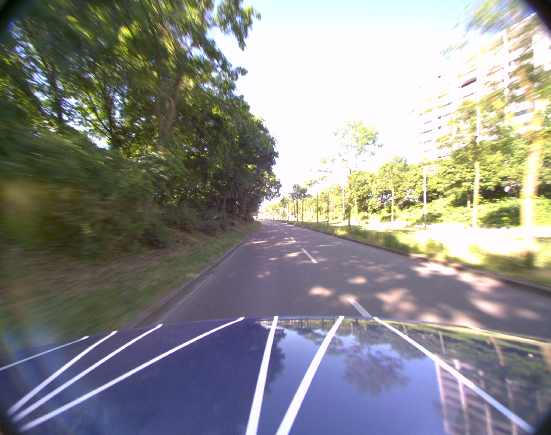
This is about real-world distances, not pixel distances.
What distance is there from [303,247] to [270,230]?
13.3 metres

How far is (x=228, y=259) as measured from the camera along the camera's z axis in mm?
8022

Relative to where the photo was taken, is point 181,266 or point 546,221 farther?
point 546,221

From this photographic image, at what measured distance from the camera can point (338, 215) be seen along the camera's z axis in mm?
70884

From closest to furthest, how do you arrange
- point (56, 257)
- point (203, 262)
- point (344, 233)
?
point (56, 257) → point (203, 262) → point (344, 233)

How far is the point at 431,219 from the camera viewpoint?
29811 mm

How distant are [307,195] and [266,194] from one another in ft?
25.9

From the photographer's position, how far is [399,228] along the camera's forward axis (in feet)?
69.2

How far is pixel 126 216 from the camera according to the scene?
188 inches

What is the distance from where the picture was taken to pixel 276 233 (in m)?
20.1

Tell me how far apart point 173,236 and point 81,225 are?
480cm

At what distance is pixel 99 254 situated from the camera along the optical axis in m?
4.34

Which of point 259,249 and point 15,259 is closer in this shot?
point 15,259

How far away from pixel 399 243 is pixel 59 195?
10.9m

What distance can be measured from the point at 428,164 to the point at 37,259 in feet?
175

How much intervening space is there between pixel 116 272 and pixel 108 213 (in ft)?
4.65

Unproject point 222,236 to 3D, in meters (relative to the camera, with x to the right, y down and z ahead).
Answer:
(-3.91, 1.19, 13.83)

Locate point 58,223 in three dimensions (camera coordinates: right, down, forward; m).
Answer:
(-4.37, 0.08, 3.87)

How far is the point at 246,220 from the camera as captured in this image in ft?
106

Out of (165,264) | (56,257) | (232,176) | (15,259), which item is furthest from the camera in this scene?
(232,176)

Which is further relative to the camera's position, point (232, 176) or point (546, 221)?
point (546, 221)

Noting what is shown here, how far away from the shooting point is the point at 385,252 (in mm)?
8199

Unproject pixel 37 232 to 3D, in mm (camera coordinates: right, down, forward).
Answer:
(-5206, 290, 4216)
